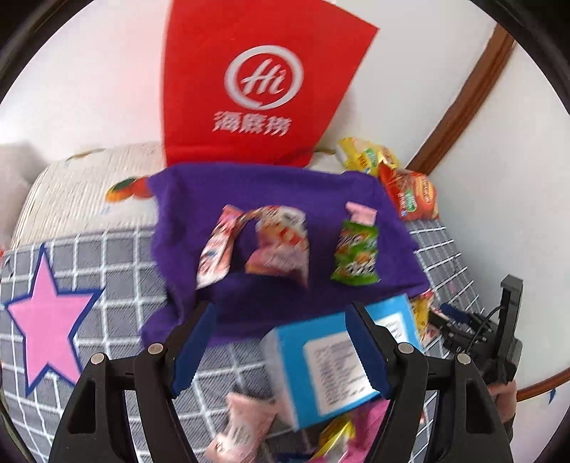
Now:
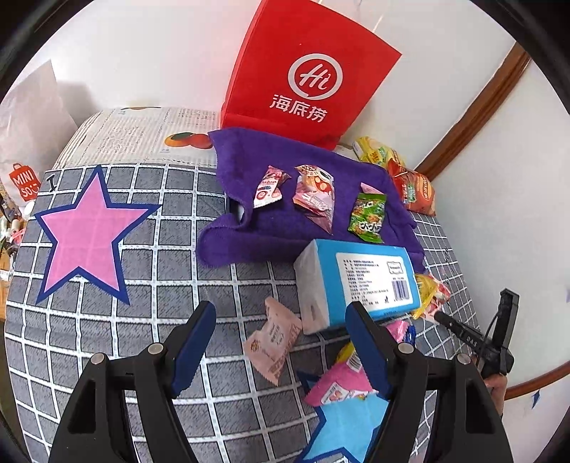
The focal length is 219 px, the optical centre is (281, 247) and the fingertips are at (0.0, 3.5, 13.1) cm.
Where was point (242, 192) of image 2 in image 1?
[180, 268]
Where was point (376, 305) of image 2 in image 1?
[361, 392]
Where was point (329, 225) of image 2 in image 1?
[304, 281]
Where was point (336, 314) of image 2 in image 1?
[306, 419]
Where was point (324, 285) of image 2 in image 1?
[287, 390]
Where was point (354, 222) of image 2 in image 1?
[338, 267]
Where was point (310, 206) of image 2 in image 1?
[271, 270]
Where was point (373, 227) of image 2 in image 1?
[364, 269]
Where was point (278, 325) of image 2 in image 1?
[243, 425]
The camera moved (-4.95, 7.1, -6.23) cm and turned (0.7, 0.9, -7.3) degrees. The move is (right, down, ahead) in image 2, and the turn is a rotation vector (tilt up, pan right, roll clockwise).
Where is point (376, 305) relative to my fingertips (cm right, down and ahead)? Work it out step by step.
Same point in image 1: (361, 392)
Lens distortion: too large to triangulate
Depth by eye ≈ 20.7 cm
Right of the camera ≈ 9.9 cm
Down from the camera ≈ 6.0 cm
From the fingertips = (right, down, depth) - fingertips = (9.9, 6.0, 20.7) - (0.0, 3.5, 13.1) = (9.9, 2.5, 7.6) cm
Between the fingers? no
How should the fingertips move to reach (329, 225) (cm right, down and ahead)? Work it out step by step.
Same point in image 1: (304, 281)
Lens distortion: small
Corrected for the turn = (304, 281) rotated by (-0.7, -0.9, 7.3) degrees = (296, 286)
Parallax in y = 286 - 225 = 61 px
Pixels from centre = 286 - 247 = 39 px
Depth = (focal length * move down - pixels from centre * move ahead) / parallax = (219 * 7.1 - 39 * (-6.23)) / 61 = (1554.9 - (-242.97)) / 61 = 1797.87 / 61 = 29.5 cm
Right of the camera ≈ 6.6 cm
Down from the camera ≈ -3.0 cm
From the fingertips = (right, down, depth) - fingertips = (6.6, -3.0, 29.5) - (0.0, 3.5, 13.1) = (6.6, -6.5, 16.4) cm
Between the fingers? no
